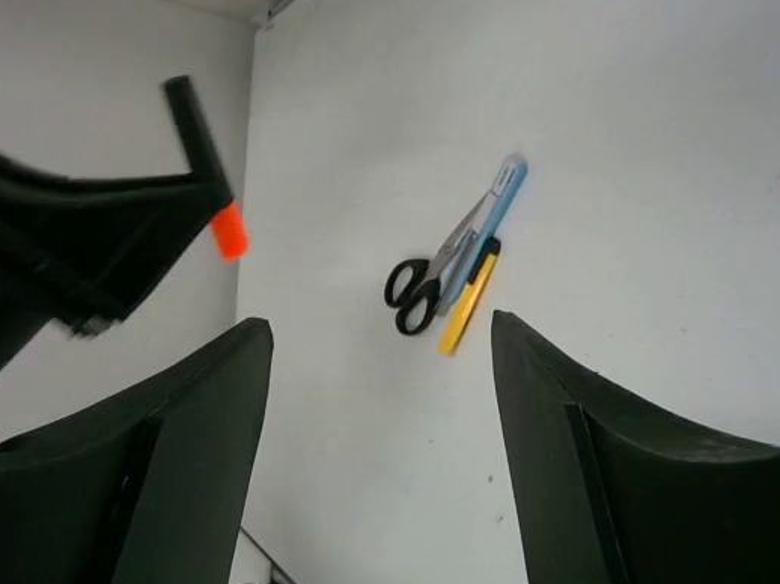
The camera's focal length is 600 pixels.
Query: Always grabbing the rightmost remaining item in view, which of the blue pen near (508, 181) or the orange-tipped marker near (226, 223) gets picked second?
Result: the orange-tipped marker
Query: Putting the blue pen near (508, 181) and the orange-tipped marker near (226, 223) in a lunchbox without changing their sideways order in the image, on which side does the orange-tipped marker near (226, 223) end up: right or left?
Result: left
